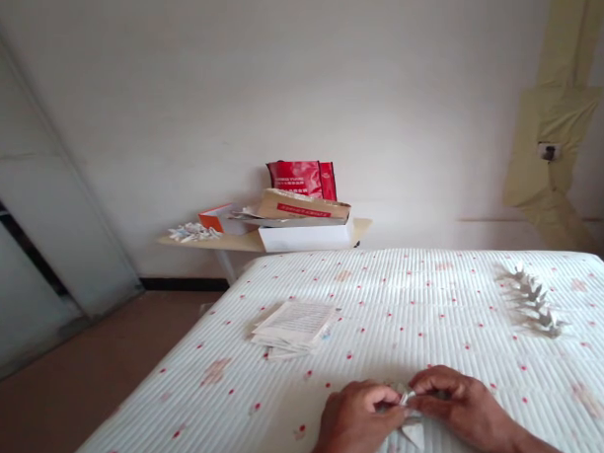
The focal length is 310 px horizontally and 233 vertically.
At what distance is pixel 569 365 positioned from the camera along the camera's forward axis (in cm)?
33.6

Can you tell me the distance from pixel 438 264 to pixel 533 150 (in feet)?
2.889

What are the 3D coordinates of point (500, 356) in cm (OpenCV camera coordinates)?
(28.1, 24.9, 37.8)

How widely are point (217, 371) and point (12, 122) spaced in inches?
64.25

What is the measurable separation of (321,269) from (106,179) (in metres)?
1.489

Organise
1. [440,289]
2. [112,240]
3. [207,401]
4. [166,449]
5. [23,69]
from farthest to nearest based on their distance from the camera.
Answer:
[112,240], [23,69], [440,289], [207,401], [166,449]

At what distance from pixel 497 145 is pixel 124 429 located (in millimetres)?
1410

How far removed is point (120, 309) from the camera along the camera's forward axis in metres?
1.992

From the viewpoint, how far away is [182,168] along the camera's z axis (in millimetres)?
1641

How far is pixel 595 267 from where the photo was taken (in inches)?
21.46

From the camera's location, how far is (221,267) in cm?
161.1

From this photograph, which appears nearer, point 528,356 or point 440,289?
point 528,356

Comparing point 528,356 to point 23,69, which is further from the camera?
point 23,69

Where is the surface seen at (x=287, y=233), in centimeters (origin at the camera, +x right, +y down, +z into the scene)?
(-3.5, 3.0, 103.5)

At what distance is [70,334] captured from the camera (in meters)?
1.734

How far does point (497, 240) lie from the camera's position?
4.131 ft

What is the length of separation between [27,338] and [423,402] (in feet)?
5.792

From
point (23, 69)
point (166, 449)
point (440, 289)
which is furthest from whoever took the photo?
point (23, 69)

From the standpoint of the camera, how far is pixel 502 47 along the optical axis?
95.5cm

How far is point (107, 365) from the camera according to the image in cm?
187.5

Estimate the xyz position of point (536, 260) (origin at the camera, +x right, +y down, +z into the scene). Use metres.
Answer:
(0.537, 0.102, 0.608)

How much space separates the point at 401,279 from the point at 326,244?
1.385 feet

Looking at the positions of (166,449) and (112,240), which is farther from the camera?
(112,240)
